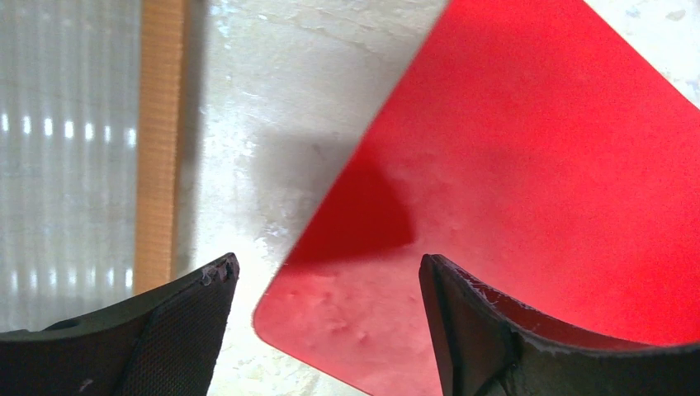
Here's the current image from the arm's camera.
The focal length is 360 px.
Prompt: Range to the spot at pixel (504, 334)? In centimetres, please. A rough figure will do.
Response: 7 centimetres

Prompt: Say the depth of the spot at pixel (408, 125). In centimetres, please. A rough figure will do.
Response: 16 centimetres

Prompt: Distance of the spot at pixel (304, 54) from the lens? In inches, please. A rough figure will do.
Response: 8 inches

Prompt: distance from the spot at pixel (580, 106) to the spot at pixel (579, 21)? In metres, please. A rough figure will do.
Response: 0.04 metres

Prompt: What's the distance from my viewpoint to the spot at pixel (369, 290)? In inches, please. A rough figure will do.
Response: 7 inches

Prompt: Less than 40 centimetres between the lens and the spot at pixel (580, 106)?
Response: Yes

